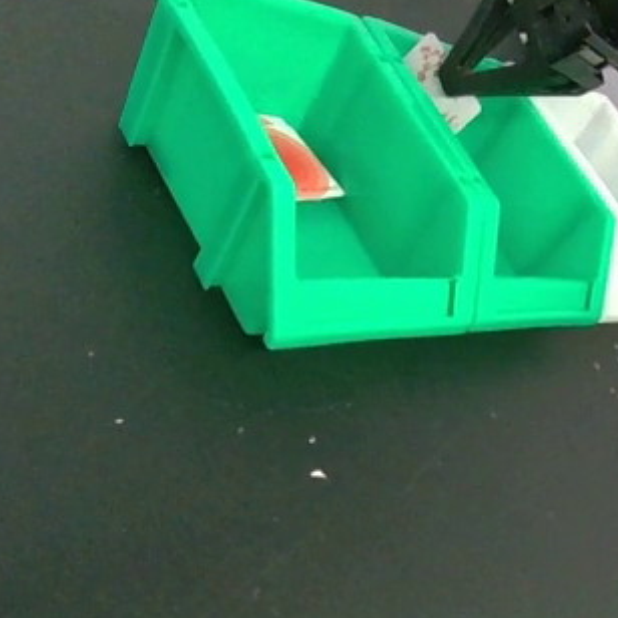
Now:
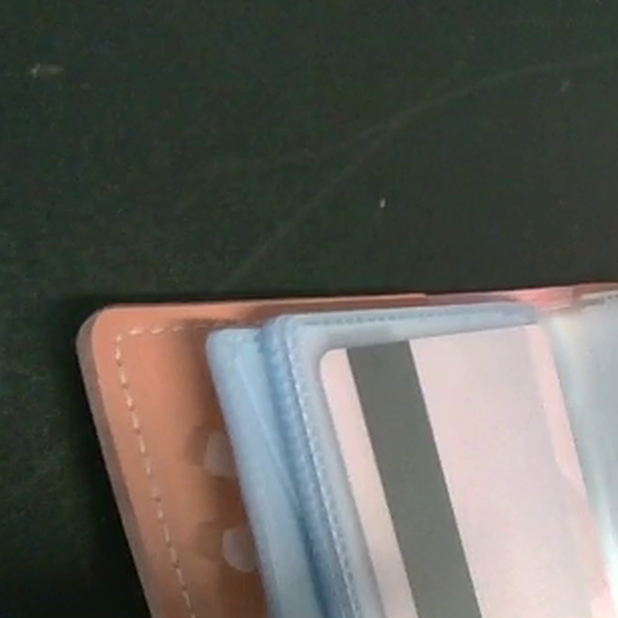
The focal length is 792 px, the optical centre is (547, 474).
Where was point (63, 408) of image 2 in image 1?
out of view
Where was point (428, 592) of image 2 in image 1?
out of view
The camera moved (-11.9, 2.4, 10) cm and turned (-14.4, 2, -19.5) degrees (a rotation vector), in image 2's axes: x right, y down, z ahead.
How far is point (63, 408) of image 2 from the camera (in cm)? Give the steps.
Match in image 1: out of view, so can't triangulate
Depth ≈ 9.8 cm
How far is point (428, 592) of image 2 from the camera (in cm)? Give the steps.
Match in image 1: out of view, so can't triangulate
Depth ≈ 12.2 cm
